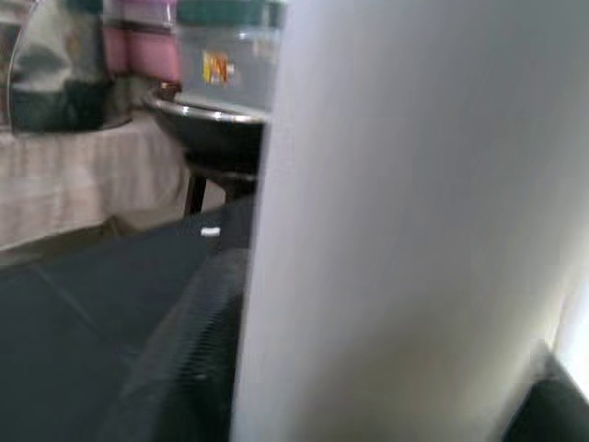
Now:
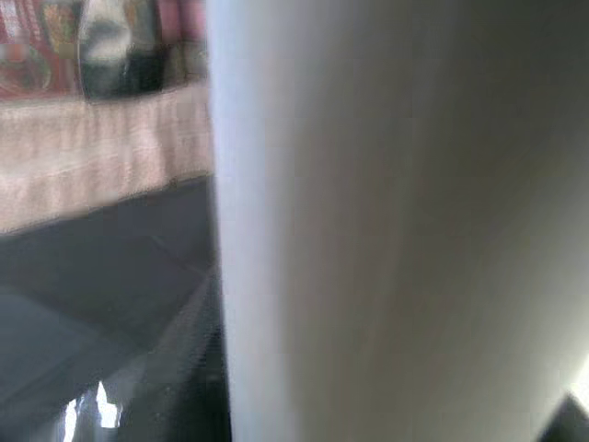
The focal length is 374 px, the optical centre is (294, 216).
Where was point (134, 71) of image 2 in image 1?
[73, 105]
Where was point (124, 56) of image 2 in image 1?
[63, 89]
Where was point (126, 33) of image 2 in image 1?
[66, 65]
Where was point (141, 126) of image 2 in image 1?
[76, 162]
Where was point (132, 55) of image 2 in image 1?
[72, 89]
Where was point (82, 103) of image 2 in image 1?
[8, 135]
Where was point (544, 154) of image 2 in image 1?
out of view
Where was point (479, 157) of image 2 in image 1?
out of view
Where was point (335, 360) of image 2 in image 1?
out of view
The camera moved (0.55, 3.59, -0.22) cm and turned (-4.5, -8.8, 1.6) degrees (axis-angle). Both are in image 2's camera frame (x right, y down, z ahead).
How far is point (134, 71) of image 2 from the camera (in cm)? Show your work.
Match in image 1: (73, 105)
Lens distortion: small
Corrected for the turn = (73, 105) rotated by (4.5, 8.8, -1.6) degrees = (137, 87)
Disparity in y = 87 - 71 = 16 px
Pixels from centre = 87 - 216 = -129 px
Depth = (focal length * move down - pixels from centre * move ahead) / disparity = (374 * 3.59 - (-129) * (-0.22)) / 16 = (1342.66 - 28.38) / 16 = 1314.28 / 16 = 82.1 cm
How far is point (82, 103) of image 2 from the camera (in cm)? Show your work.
Match in image 1: (8, 135)
Lens distortion: small
Corrected for the turn = (8, 135) rotated by (4.5, 8.8, -1.6) degrees = (84, 120)
Disparity in y = 120 - 103 = 17 px
Pixels from centre = 120 - 216 = -96 px
Depth = (focal length * move down - pixels from centre * move ahead) / disparity = (374 * 3.59 - (-96) * (-0.22)) / 17 = (1342.66 - 21.12) / 17 = 1321.54 / 17 = 77.7 cm
